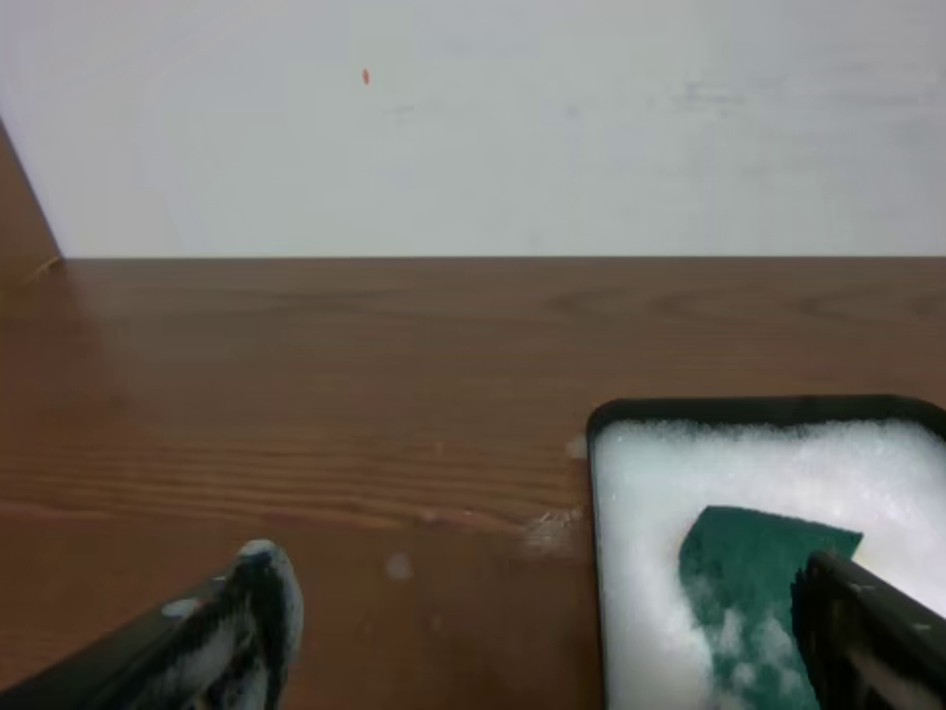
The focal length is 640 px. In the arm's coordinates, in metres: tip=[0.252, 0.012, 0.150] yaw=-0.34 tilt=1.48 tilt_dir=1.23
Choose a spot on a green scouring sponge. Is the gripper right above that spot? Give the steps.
Green scouring sponge: pixel (747, 549)
Spot straight below the gripper: below the image
Offset right in the image ≈ 0.082 m
Offset up in the image ≈ 0.120 m
Image right, in the arm's axes = (cos(yaw), sin(yaw)) = (cos(-0.34), sin(-0.34)) = (0.943, -0.333)
Image up, in the arm's axes = (-sin(yaw), cos(yaw)) = (0.333, 0.943)
Move = offset right · image right + offset up · image up = 0.082 · (0.943, -0.333) + 0.120 · (0.333, 0.943) = (0.117, 0.086) m
Goal = tip + move = (0.252, 0.012) + (0.117, 0.086) = (0.369, 0.098) m
Length of the move = √(0.117² + 0.086²) = 0.145 m
Lined up (within 0.02 m)? 0.145 ≥ 0.02, so no
